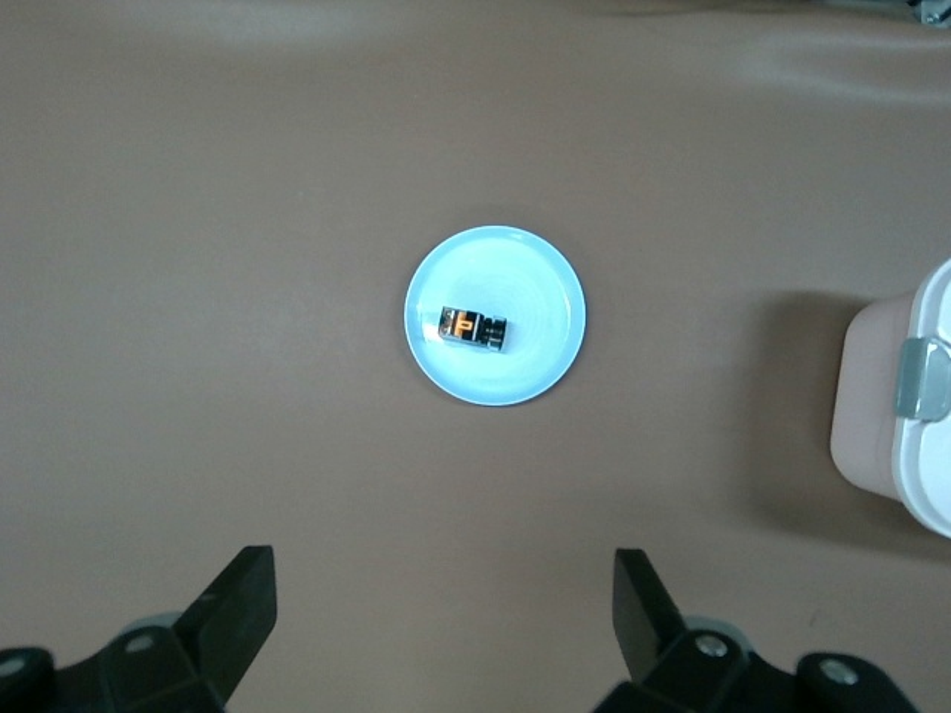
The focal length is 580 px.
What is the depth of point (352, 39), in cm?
62.6
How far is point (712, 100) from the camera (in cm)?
62.1
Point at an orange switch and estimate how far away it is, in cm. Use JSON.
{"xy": [476, 327], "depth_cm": 56.9}
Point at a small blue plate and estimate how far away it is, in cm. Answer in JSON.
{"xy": [538, 280], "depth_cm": 60.4}
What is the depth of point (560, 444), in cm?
60.2
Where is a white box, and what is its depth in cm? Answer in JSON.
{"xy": [910, 398], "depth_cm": 45.0}
